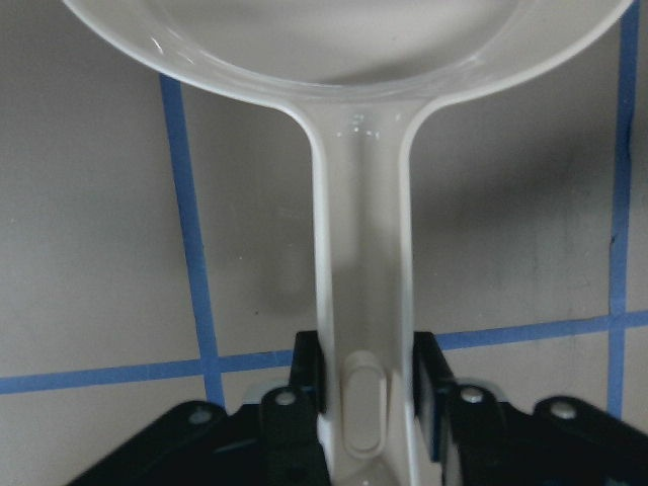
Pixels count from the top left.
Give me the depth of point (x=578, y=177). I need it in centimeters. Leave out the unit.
26.0
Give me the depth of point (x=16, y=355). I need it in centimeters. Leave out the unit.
26.0
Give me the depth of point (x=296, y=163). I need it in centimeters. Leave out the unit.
24.9
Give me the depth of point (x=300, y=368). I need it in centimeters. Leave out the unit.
12.8
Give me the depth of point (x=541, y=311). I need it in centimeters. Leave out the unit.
27.4
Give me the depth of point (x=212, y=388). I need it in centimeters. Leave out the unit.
27.1
